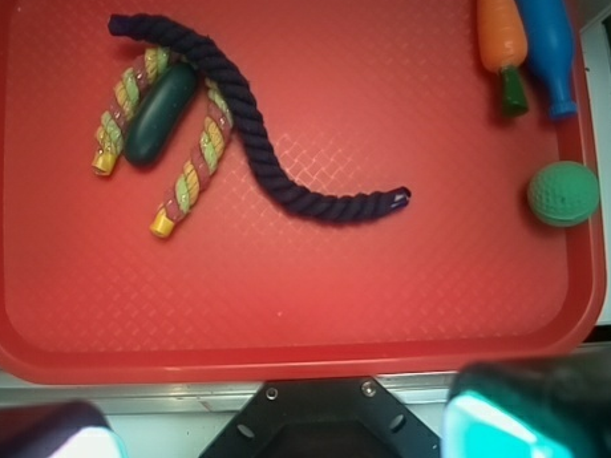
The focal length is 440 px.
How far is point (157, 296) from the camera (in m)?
0.278
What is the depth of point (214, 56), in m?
0.265
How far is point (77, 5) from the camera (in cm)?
28.4
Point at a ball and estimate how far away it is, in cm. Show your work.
Pixel: (565, 194)
Endpoints: (527, 193), (599, 193)
Apparent size = 599 - 527 = 72 px
Physical size ≈ 4.1 cm
Distance = focal length × physical size / apparent size = 440 × 4.1 / 72 = 25.1 cm
